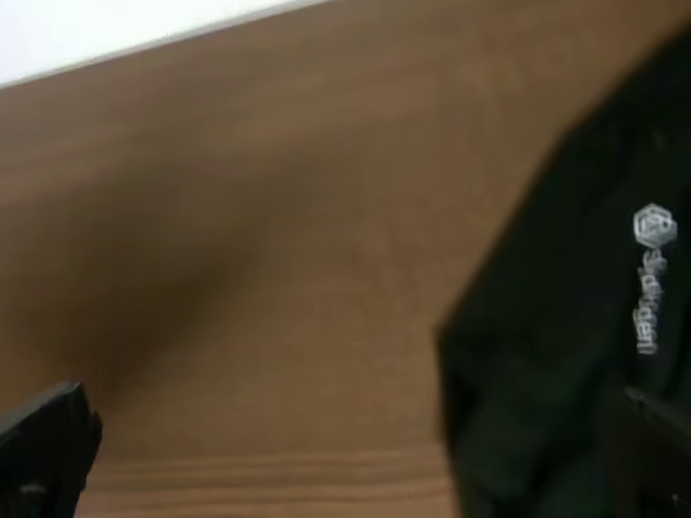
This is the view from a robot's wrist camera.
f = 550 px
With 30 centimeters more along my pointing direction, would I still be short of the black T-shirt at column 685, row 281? no
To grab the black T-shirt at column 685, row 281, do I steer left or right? right
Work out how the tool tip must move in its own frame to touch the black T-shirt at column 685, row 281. 19.1 centimeters right; 9.4 centimeters down; 19.6 centimeters forward
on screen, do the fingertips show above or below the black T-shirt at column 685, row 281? below
